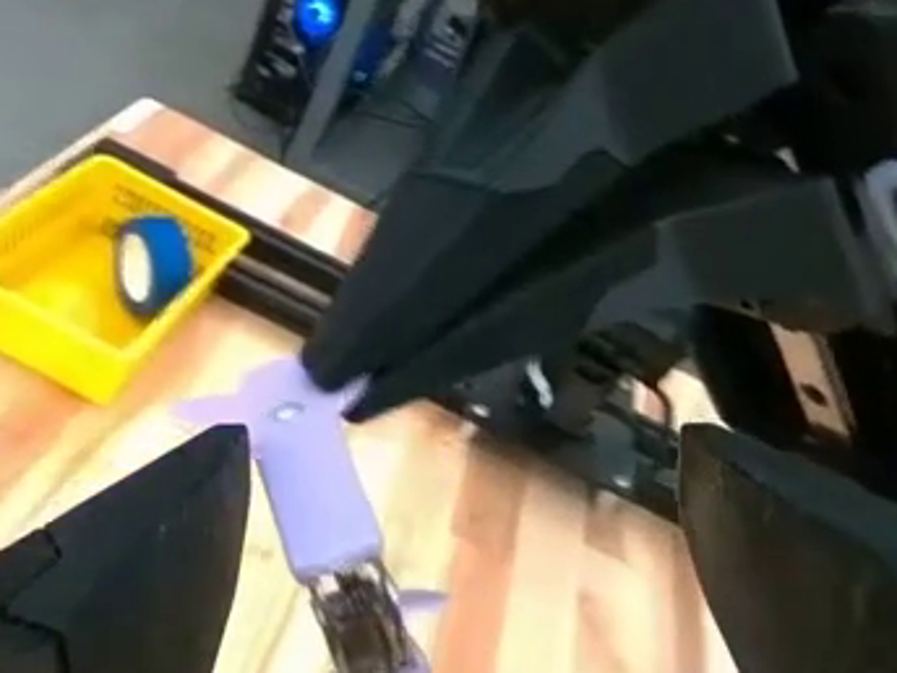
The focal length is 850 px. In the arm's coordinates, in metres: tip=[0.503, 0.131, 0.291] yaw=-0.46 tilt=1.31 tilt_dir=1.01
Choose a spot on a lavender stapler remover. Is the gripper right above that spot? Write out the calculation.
Lavender stapler remover: at (316, 483)
Going straight down, the gripper lands: below the image
Error right in the image: about -0.019 m
Error up in the image: about -0.007 m (measured in the arm's xy plane; from this camera angle, the point appears above the landing spot)
Image right, in the arm's axes = (cos(yaw), sin(yaw)) = (cos(-0.46), sin(-0.46)) = (0.896, -0.444)
Image up, in the arm's axes = (-sin(yaw), cos(yaw)) = (0.444, 0.896)
Move = error right * image right + error up * image up = -0.019 * (0.896, -0.444) + (-0.007) * (0.444, 0.896) = (-0.020, 0.002) m
Goal = tip + move = (0.503, 0.131) + (-0.020, 0.002) = (0.483, 0.133) m
Length of the move = sqrt((-0.020)^2 + 0.002^2) = 0.02010 m
Lined up (within 0.02 m)? 0.02010 >= 0.02, so no
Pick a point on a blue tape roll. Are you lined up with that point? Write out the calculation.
Blue tape roll: at (152, 262)
Going straight down, the gripper lands: below the image
Error right in the image: about -0.074 m
Error up in the image: about 0.347 m
Image right, in the arm's axes = (cos(yaw), sin(yaw)) = (cos(-0.46), sin(-0.46)) = (0.896, -0.444)
Image up, in the arm's axes = (-sin(yaw), cos(yaw)) = (0.444, 0.896)
Move = error right * image right + error up * image up = -0.074 * (0.896, -0.444) + 0.347 * (0.444, 0.896) = (0.088, 0.344) m
Goal = tip + move = (0.503, 0.131) + (0.088, 0.344) = (0.591, 0.475) m
Length of the move = sqrt(0.088^2 + 0.344^2) = 0.355 m
Lined up (within 0.02 m)? 0.355 >= 0.02, so no
